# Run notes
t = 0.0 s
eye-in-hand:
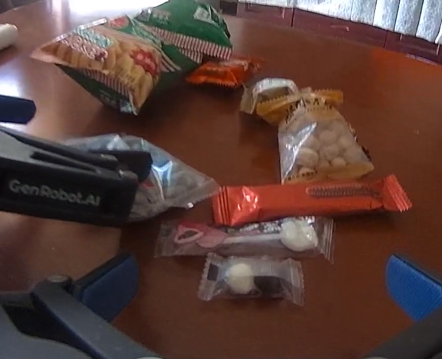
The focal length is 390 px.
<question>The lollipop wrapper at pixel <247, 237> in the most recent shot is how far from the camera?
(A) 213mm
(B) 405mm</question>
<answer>(A)</answer>
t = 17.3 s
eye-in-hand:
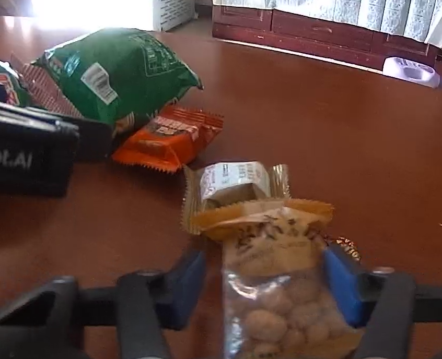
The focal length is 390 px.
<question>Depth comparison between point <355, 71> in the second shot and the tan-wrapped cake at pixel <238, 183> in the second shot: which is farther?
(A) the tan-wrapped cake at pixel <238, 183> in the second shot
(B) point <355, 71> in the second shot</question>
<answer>(B)</answer>
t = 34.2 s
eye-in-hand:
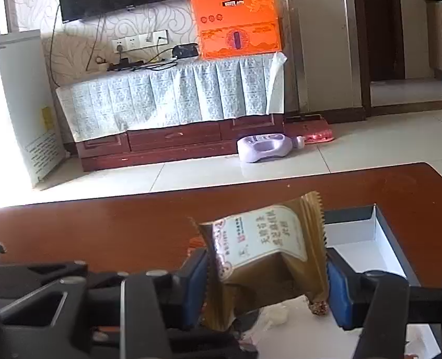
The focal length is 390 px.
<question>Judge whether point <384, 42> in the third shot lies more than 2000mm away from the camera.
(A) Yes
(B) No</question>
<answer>(A)</answer>
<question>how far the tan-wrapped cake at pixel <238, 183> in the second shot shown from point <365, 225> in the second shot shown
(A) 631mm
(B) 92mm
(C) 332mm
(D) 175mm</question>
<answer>(B)</answer>
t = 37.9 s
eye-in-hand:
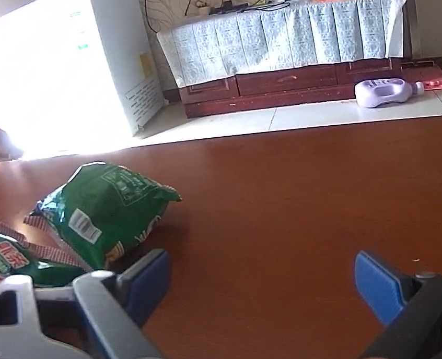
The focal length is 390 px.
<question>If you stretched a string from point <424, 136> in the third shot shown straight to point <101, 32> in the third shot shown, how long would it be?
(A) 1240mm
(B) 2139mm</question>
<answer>(B)</answer>
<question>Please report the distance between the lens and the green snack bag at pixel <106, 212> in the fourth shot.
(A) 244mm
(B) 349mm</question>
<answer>(B)</answer>
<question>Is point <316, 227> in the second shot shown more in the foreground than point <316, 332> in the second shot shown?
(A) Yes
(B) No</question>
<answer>(B)</answer>
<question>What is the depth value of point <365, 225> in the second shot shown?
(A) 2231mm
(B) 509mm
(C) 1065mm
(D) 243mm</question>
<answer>(D)</answer>
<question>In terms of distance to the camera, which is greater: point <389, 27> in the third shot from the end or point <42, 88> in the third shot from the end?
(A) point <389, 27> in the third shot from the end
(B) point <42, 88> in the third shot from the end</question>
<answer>(A)</answer>
